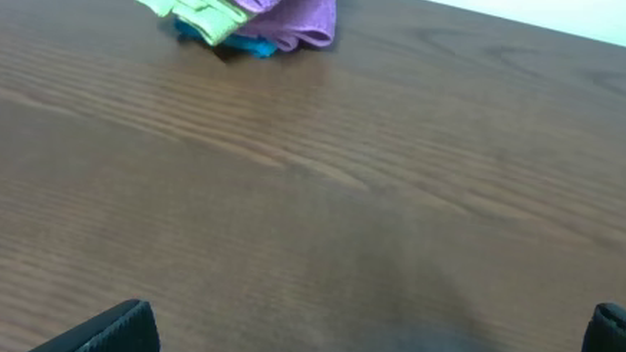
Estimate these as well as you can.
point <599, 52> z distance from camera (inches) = 20.1
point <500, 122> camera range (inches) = 15.5
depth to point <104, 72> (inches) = 15.8
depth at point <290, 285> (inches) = 10.5
